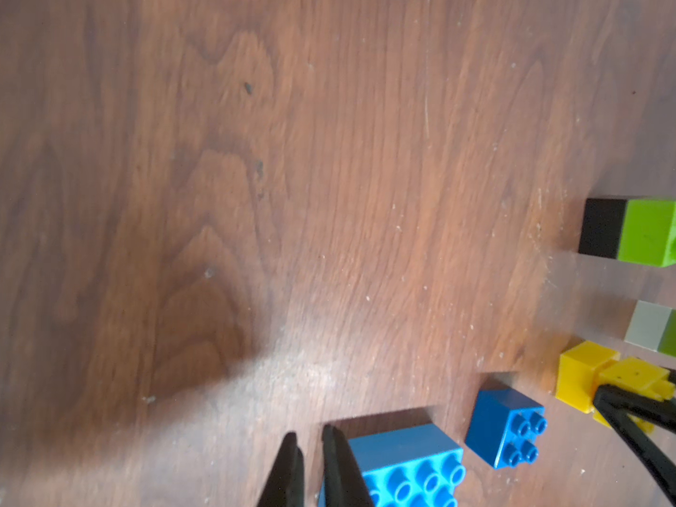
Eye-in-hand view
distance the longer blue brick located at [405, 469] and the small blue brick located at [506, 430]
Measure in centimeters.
6.5cm
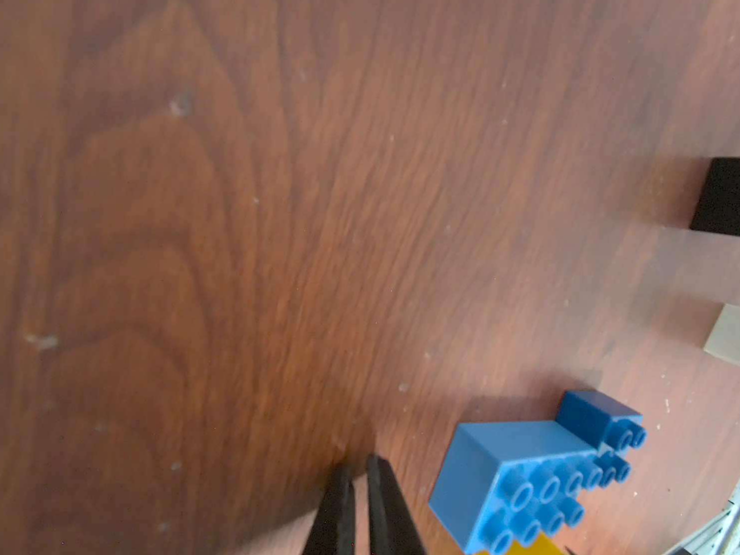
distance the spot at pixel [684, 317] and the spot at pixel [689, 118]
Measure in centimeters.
10.8cm
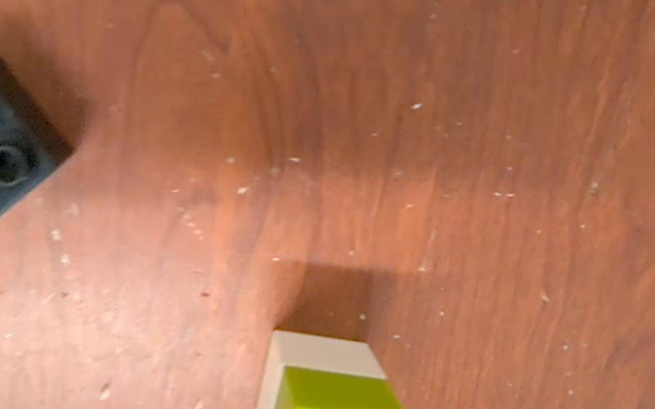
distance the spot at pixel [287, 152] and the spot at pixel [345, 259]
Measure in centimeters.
3.6cm
